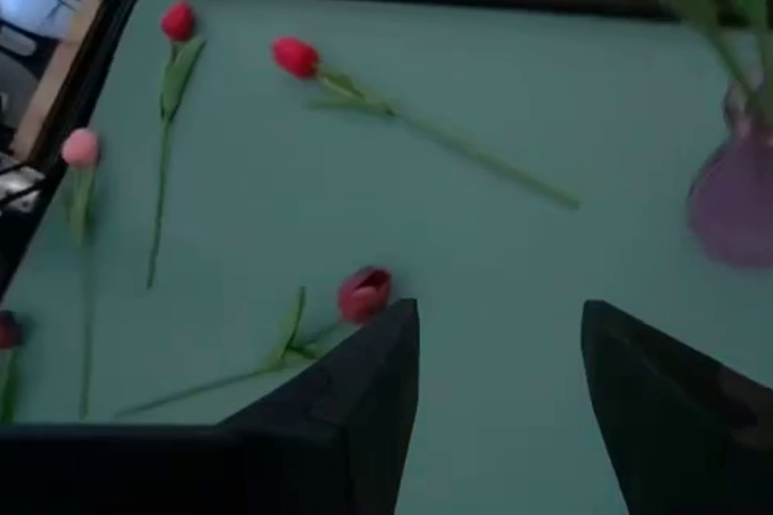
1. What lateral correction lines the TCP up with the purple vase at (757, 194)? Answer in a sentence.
The left/right displacement of the purple vase at (757, 194) relative to the tool tip is 5 inches right.
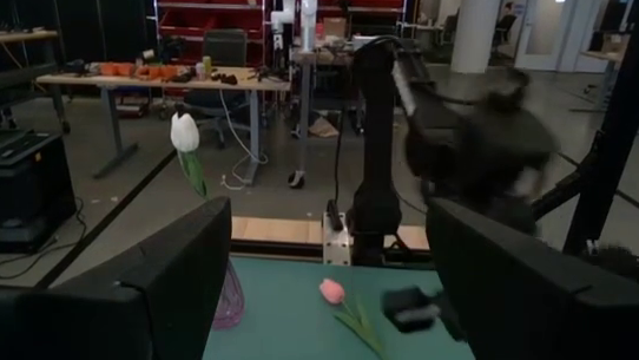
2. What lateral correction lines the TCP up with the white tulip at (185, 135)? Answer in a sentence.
The left/right displacement of the white tulip at (185, 135) relative to the tool tip is 6 inches left.
